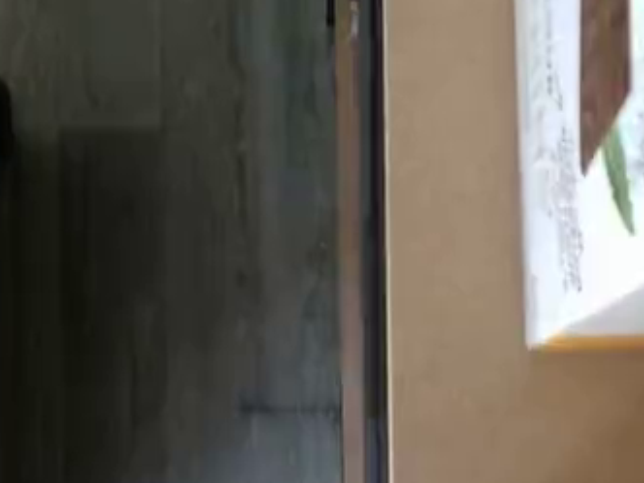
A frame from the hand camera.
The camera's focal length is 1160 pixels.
> the depth at the surface at (340, 390)? Measure in meters. A rough figure will do.
I'd estimate 0.96 m.
> Between the surface at (340, 390) and the surface at (338, 181), how far is it? Measure in meters. A rough figure will do.
approx 0.18 m
> Am I right that the surface at (429, 429) is closer to the camera than the surface at (315, 227), or not?
Yep
